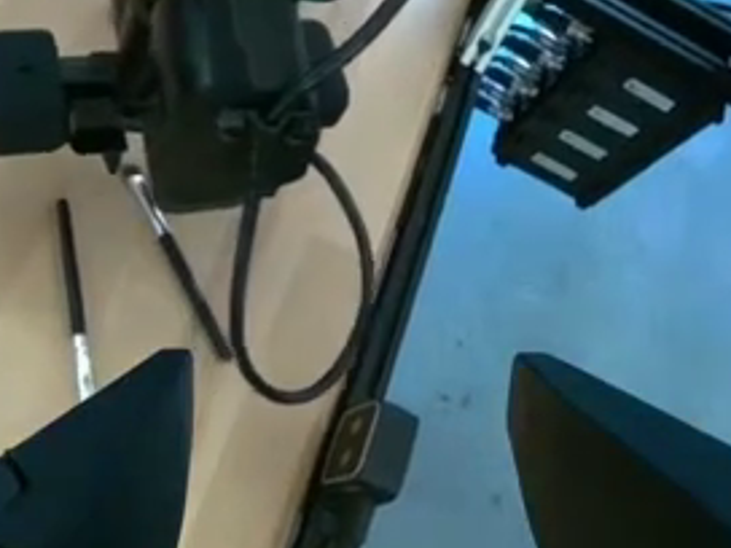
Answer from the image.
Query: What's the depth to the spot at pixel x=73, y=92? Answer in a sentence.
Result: The spot at pixel x=73, y=92 appears at a camera distance of 0.40 metres.
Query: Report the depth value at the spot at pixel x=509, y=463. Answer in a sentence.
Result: From the look of it, the spot at pixel x=509, y=463 is 1.53 metres from the camera.
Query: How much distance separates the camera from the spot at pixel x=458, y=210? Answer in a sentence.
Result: The camera depth at the spot at pixel x=458, y=210 is 1.69 metres.
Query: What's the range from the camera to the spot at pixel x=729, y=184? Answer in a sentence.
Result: Along the camera's viewing axis, the spot at pixel x=729, y=184 is 2.05 metres out.
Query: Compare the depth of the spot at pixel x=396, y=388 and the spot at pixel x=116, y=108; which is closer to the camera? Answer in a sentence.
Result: Depth-wise, of the spot at pixel x=396, y=388 and the spot at pixel x=116, y=108, the nearer is the spot at pixel x=116, y=108.
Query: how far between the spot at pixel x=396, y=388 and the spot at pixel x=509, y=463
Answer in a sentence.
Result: The distance from the spot at pixel x=396, y=388 to the spot at pixel x=509, y=463 is 0.23 metres.
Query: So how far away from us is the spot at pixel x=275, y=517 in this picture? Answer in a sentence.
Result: The z-distance from the camera to the spot at pixel x=275, y=517 is 0.47 metres.
